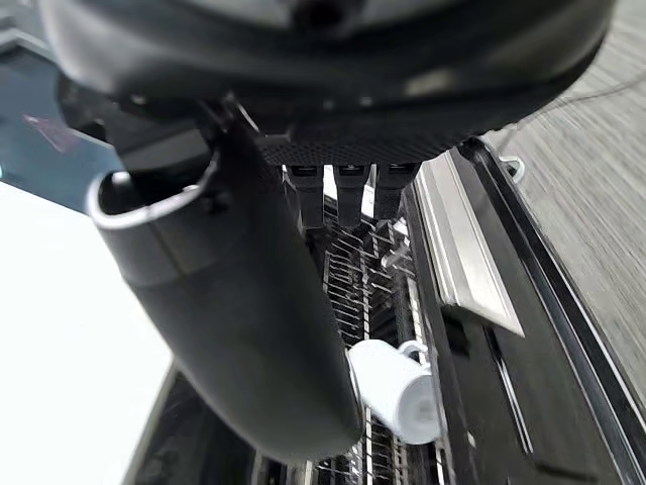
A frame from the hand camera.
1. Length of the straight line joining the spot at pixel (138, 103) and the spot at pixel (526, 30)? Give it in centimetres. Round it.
6 cm
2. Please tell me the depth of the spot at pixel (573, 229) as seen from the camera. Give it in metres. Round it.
0.73 m
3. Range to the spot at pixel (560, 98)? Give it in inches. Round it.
36 in
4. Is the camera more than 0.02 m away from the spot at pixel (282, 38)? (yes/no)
yes
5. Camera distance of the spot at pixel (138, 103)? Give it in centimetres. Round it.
5 cm
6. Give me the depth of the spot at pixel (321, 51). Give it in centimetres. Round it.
4 cm
